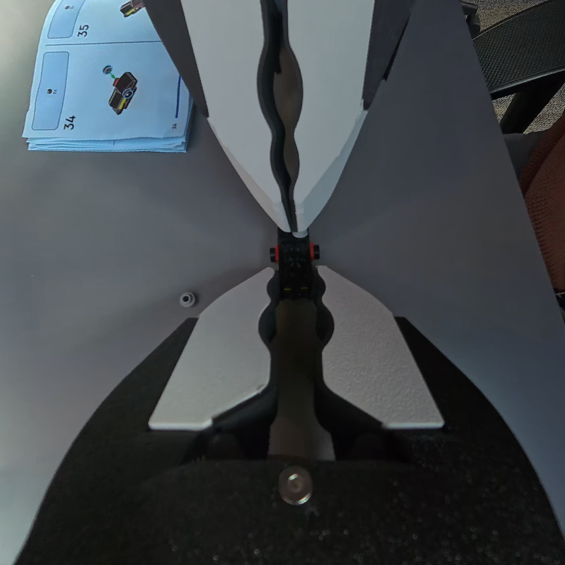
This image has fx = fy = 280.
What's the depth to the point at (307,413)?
approx. 133 mm
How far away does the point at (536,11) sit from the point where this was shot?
approx. 304 mm
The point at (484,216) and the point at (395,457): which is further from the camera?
the point at (484,216)
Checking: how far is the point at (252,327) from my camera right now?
approx. 90 mm
